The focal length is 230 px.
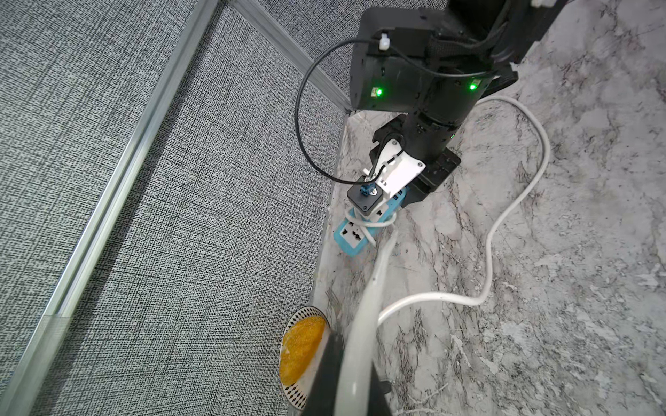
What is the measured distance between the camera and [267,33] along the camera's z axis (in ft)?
2.179

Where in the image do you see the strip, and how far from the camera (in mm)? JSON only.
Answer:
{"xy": [351, 238], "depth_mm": 340}

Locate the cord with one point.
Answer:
(506, 212)

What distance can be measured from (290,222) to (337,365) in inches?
24.46

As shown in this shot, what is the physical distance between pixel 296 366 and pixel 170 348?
0.847ft

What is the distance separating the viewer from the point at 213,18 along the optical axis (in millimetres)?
577

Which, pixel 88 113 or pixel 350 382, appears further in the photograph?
pixel 88 113

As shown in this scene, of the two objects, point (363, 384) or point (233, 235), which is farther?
point (233, 235)

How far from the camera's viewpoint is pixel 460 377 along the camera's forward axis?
358mm

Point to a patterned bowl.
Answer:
[295,397]

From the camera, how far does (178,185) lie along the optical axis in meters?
0.503

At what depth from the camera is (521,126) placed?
1.372 ft

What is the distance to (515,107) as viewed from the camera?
437 millimetres

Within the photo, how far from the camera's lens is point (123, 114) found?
0.453m

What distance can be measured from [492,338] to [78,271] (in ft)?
2.101

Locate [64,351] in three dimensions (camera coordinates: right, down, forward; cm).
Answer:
(-42.9, 21.5, 38.5)

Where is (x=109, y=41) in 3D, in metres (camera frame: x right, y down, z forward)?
(-0.407, -0.285, 0.446)

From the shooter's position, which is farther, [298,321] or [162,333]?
[298,321]

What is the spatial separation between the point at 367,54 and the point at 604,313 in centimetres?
40.3

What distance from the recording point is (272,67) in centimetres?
67.9
